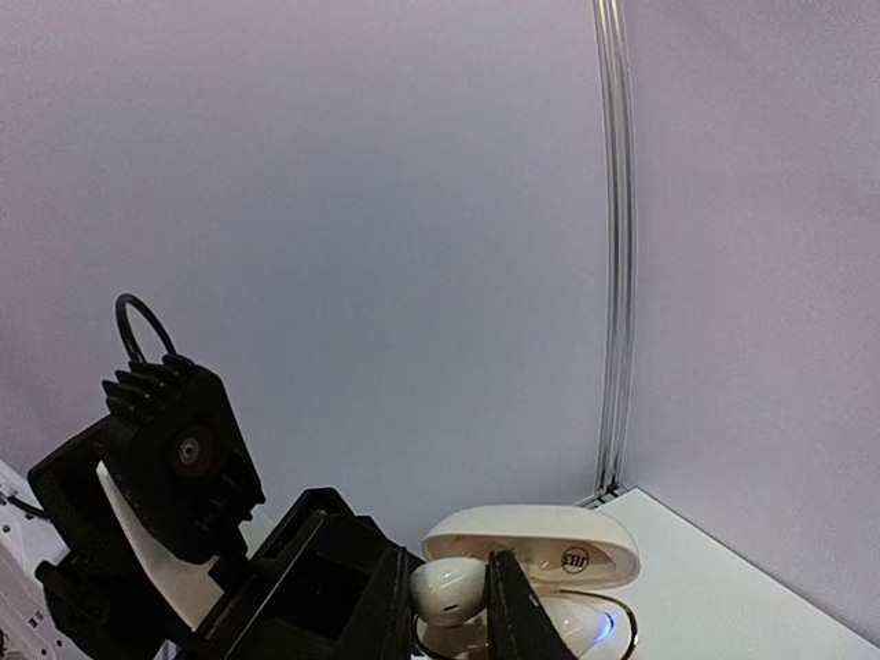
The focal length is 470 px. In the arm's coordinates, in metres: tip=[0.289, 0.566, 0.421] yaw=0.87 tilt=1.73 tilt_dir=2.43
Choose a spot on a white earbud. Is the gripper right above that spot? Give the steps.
White earbud: pixel (447, 587)
Where the gripper would land: (447, 570)
Offset right in the image ~ 0.001 m
Offset up in the image ~ -0.007 m
Image right, in the arm's axes = (cos(yaw), sin(yaw)) = (cos(0.87), sin(0.87)) = (0.645, 0.764)
Image up, in the arm's axes = (-sin(yaw), cos(yaw)) = (-0.764, 0.645)
Move = offset right * image right + offset up * image up = 0.001 * (0.645, 0.764) + (-0.007) * (-0.764, 0.645) = (0.006, -0.004) m
Goal = tip + move = (0.289, 0.566) + (0.006, -0.004) = (0.295, 0.562) m
Distance to move = sqrt(0.006**2 + (-0.004)**2) = 0.007 m
Lined up (within 0.02 m)? 0.007 < 0.02, so yes
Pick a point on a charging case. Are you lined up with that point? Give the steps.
Charging case: pixel (572, 550)
Where the gripper would land: (447, 570)
Offset right in the image ~ 0.031 m
Offset up in the image ~ 0.010 m
Image right, in the arm's axes = (cos(yaw), sin(yaw)) = (cos(0.87), sin(0.87)) = (0.645, 0.764)
Image up, in the arm's axes = (-sin(yaw), cos(yaw)) = (-0.764, 0.645)
Move = offset right * image right + offset up * image up = 0.031 * (0.645, 0.764) + 0.010 * (-0.764, 0.645) = (0.012, 0.030) m
Goal = tip + move = (0.289, 0.566) + (0.012, 0.030) = (0.301, 0.596) m
Distance to move = sqrt(0.012**2 + 0.030**2) = 0.032 m
Lined up (within 0.02 m)? 0.032 >= 0.02, so no
